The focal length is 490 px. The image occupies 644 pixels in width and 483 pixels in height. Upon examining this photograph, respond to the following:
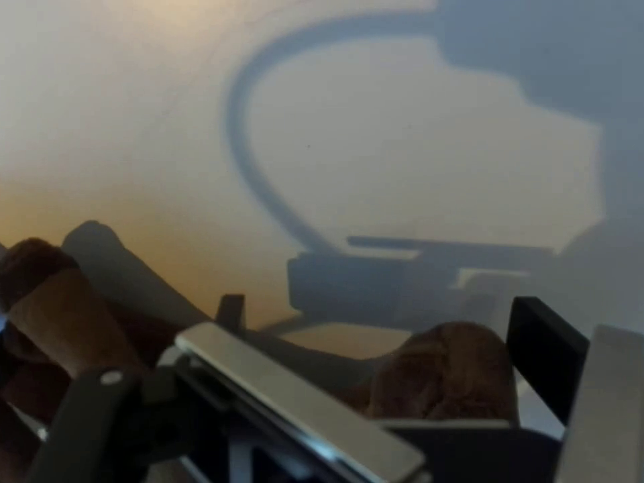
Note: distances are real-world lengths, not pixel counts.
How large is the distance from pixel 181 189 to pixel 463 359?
0.377 feet

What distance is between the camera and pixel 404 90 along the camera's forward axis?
15.8 centimetres

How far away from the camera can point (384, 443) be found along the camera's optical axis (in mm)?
76

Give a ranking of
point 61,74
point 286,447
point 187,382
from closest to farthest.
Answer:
point 286,447, point 187,382, point 61,74

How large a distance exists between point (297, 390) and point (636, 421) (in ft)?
0.195

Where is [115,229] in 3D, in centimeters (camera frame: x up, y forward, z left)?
(0.5, 19.6, 8.4)

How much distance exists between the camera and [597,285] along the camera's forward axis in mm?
179

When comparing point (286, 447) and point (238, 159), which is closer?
point (286, 447)

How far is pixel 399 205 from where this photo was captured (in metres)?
0.175

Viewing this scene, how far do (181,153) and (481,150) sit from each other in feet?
0.339

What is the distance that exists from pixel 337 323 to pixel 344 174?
64 mm

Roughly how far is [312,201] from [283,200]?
1.1 cm

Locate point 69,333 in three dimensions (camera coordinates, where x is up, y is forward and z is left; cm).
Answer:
(-3.5, 17.9, 9.5)

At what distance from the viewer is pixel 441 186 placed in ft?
0.558

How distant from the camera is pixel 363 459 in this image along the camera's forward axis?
0.238ft

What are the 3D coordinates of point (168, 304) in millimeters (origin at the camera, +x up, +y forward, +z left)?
(-27, 210, 67)

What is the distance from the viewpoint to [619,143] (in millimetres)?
157

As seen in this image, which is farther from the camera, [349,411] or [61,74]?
[61,74]

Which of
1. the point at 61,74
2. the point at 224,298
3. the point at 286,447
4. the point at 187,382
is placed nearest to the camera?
the point at 286,447

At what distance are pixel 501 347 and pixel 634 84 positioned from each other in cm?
8.5

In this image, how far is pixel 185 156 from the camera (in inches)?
6.98

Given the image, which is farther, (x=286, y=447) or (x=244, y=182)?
(x=244, y=182)

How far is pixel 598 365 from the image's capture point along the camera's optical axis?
4.40 inches
